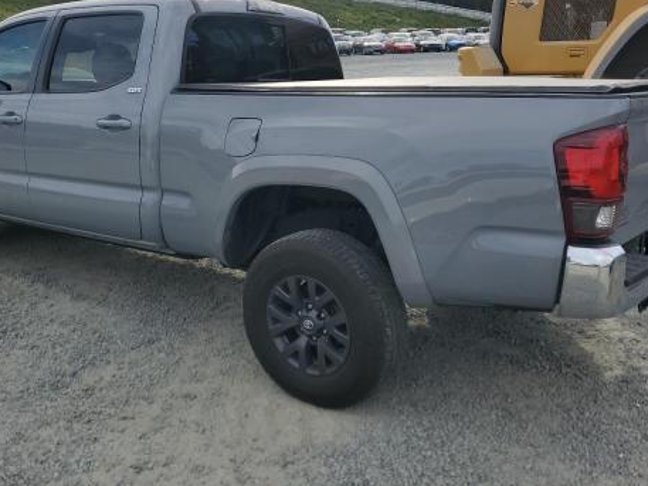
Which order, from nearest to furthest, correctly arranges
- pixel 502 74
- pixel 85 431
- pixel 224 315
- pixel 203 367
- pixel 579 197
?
1. pixel 579 197
2. pixel 85 431
3. pixel 203 367
4. pixel 224 315
5. pixel 502 74

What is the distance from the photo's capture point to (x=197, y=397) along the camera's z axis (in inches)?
131

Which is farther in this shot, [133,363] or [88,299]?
[88,299]

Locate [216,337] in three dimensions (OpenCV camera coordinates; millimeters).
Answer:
(-611, 536, 3968)

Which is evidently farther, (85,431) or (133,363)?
(133,363)

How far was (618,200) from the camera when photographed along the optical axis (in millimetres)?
2583

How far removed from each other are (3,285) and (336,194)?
9.13 feet

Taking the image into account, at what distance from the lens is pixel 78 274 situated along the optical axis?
16.3ft

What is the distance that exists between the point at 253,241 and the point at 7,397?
55.0 inches

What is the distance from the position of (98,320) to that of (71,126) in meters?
1.17

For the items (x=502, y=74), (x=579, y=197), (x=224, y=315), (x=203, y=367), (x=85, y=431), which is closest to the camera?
(x=579, y=197)

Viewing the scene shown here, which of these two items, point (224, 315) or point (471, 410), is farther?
point (224, 315)

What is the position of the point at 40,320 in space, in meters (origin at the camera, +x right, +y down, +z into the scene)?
(-1.71, 0.47, 4.17)

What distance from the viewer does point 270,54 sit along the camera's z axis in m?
4.41

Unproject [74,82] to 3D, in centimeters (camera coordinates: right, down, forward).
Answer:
(-151, -97, 412)

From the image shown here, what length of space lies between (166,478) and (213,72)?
2249 mm

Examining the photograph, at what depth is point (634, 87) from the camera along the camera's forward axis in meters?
2.72

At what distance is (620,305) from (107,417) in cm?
220

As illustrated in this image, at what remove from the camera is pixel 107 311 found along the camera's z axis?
433 centimetres

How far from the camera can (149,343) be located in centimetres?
390

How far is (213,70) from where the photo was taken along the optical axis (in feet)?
13.0

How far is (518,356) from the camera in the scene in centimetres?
372

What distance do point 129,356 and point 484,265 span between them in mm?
2010
